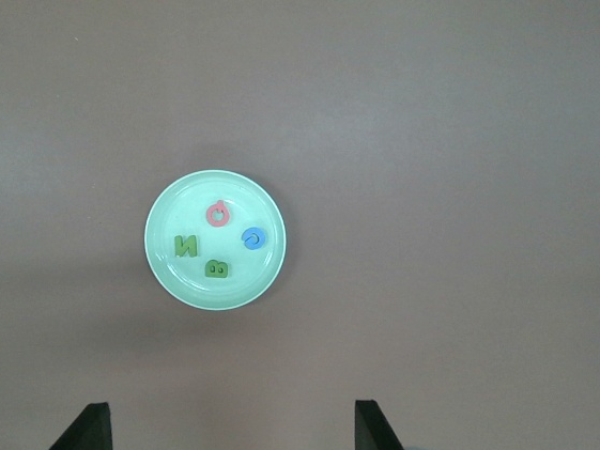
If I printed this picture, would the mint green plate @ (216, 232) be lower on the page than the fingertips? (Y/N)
N.
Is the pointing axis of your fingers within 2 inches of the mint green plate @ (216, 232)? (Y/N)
N.
